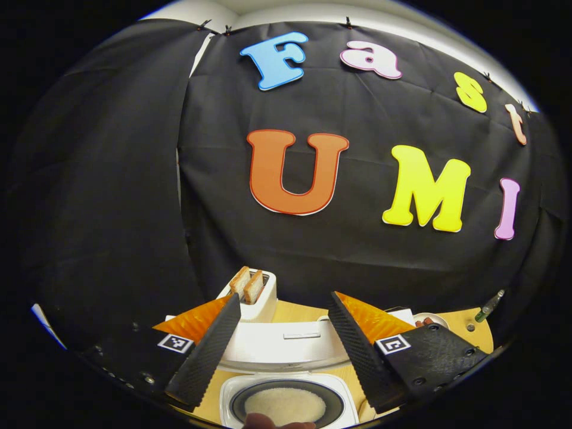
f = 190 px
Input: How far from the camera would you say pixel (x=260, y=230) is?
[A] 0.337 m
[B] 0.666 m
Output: [B]
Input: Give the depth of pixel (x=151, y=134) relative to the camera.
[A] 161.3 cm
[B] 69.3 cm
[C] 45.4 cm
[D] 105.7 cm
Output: [C]
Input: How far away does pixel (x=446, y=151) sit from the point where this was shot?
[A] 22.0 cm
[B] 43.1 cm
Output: [B]
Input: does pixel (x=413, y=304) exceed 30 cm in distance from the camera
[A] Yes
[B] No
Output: [A]
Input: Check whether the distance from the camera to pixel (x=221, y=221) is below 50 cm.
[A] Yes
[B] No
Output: [B]
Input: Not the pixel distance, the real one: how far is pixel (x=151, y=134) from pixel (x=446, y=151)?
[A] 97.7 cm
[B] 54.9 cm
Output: [A]
